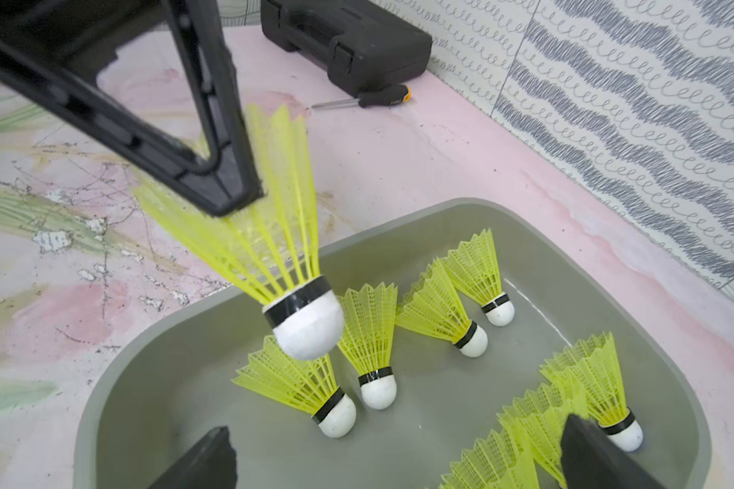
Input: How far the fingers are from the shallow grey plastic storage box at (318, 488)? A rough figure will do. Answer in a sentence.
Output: The shallow grey plastic storage box at (318, 488) is located 17 centimetres from the end effector's fingertips.
